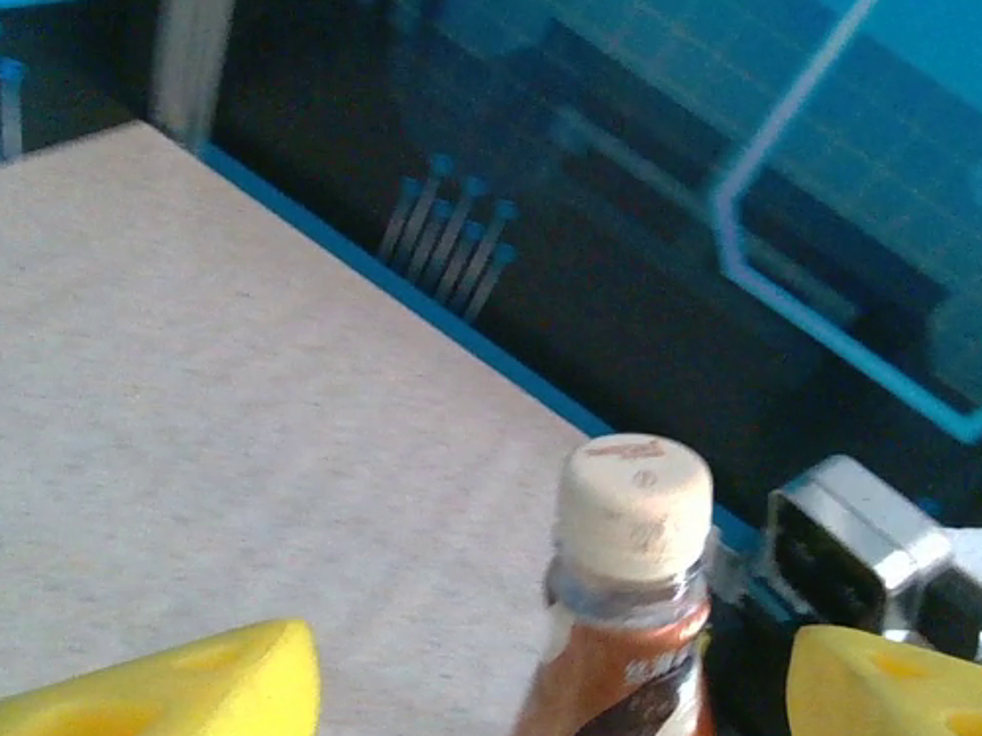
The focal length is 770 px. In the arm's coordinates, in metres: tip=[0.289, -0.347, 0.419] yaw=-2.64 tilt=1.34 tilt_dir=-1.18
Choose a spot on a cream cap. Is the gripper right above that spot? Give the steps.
Cream cap: pixel (637, 499)
Spot straight below the gripper: below the image
Error right in the image ≈ 0.027 m
Error up in the image ≈ 0.049 m
Image right, in the arm's axes = (cos(yaw), sin(yaw)) = (cos(-2.64), sin(-2.64)) = (-0.877, -0.481)
Image up, in the arm's axes = (-sin(yaw), cos(yaw)) = (0.481, -0.877)
Move = error right × image right + error up × image up = 0.027 × (-0.877, -0.481) + 0.049 × (0.481, -0.877) = (0.000, -0.056) m
Goal = tip + move = (0.289, -0.347) + (0.000, -0.056) = (0.289, -0.403) m
Length of the move = √(0.000² + (-0.056)²) = 0.056 m
Lined up (within 0.02 m)? 0.056 ≥ 0.02, so no
